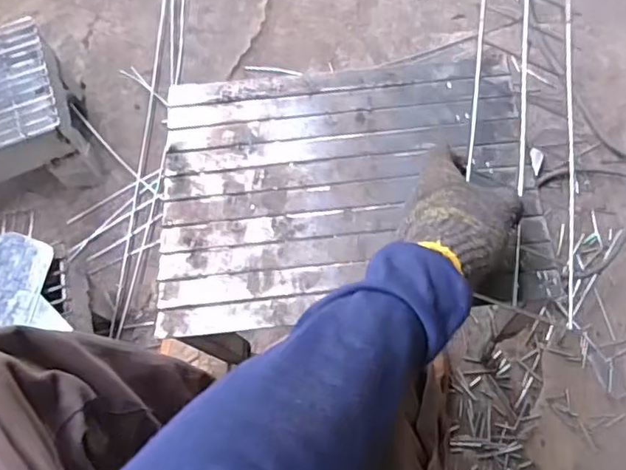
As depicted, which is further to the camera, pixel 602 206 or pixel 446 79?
pixel 602 206

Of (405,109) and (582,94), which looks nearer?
(405,109)

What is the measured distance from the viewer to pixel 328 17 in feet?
3.626

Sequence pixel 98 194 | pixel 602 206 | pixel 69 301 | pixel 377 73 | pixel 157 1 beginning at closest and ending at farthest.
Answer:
pixel 377 73 → pixel 69 301 → pixel 602 206 → pixel 98 194 → pixel 157 1

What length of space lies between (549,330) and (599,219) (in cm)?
21.2

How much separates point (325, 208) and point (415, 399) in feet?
0.657

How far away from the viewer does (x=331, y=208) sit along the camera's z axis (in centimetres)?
52.2

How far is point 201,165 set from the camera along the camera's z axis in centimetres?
55.2

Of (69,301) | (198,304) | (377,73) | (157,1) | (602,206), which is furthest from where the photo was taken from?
(157,1)

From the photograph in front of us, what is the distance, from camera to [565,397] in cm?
79.8

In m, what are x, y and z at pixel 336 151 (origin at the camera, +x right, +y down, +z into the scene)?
(0.024, -0.081, 0.538)

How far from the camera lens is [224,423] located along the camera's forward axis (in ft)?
0.755

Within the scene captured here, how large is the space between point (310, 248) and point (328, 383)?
0.254m

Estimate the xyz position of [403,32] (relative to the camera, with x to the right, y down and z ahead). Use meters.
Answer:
(0.177, -0.394, 1.063)

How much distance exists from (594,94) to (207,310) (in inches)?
32.46

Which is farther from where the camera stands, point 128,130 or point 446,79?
point 128,130

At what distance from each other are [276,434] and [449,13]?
1027 millimetres

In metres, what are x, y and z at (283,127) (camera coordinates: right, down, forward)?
(-0.028, -0.107, 0.556)

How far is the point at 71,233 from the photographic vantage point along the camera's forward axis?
3.224 ft

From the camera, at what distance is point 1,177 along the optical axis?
101.8cm

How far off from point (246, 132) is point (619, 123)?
72.9 centimetres

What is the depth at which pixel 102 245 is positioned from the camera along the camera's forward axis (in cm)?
95.9

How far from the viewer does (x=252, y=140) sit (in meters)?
0.554
